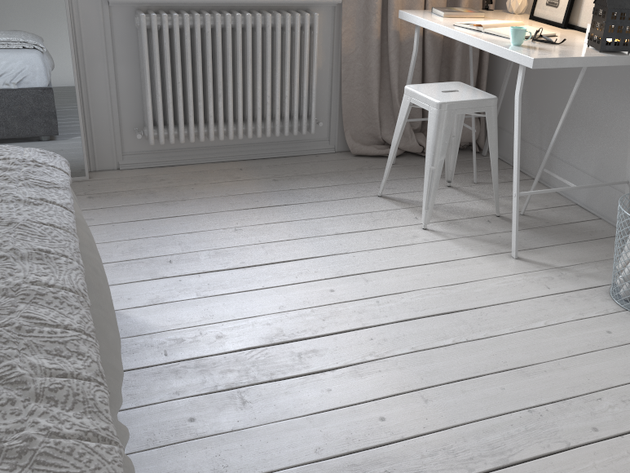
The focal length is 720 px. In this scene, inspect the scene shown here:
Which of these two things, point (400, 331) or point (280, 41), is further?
point (280, 41)

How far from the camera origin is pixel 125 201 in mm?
3205

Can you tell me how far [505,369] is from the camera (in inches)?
84.4

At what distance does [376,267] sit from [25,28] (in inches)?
70.8

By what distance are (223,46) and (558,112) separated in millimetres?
1634

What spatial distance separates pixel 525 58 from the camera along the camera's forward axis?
2557 mm

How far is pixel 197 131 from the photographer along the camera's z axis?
11.7ft

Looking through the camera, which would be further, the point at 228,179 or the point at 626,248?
the point at 228,179

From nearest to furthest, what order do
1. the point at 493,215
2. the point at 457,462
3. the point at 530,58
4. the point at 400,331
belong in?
the point at 457,462
the point at 400,331
the point at 530,58
the point at 493,215

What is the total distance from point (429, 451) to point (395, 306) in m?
0.72

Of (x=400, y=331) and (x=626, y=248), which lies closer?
(x=400, y=331)

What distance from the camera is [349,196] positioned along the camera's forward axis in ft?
11.0

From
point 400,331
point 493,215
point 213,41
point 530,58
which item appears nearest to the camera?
point 400,331

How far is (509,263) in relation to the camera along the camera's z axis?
2789mm

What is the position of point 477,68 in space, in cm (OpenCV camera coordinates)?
(86, -89, 381)

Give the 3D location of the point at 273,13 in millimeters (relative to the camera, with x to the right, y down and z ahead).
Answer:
(-194, -1052, 3451)

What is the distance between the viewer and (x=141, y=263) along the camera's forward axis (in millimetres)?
2690

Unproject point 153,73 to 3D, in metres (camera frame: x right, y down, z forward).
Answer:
(-0.74, -0.75, 3.38)

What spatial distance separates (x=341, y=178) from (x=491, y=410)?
1813mm

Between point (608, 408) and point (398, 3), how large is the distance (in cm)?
228

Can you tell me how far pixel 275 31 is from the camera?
348 centimetres

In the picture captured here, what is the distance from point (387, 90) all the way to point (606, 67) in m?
1.12

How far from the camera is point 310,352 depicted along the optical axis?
2.20 m
